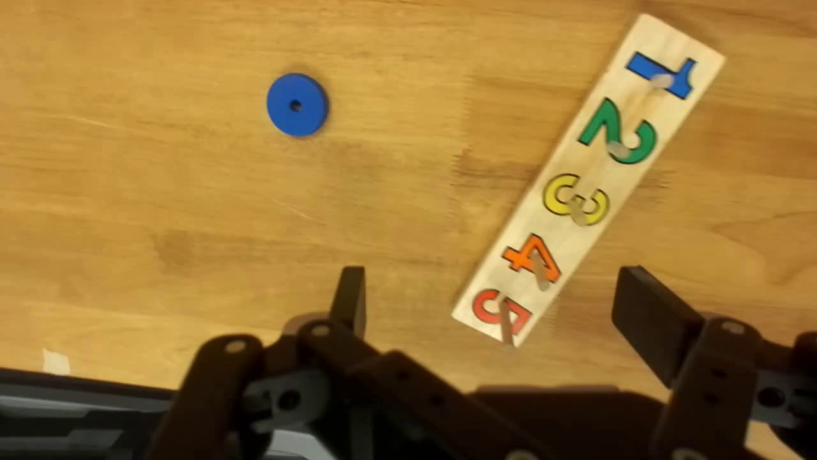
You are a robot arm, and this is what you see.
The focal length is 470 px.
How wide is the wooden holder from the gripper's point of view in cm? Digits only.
5.7
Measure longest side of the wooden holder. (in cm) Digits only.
22.2
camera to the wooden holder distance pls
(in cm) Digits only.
30.4
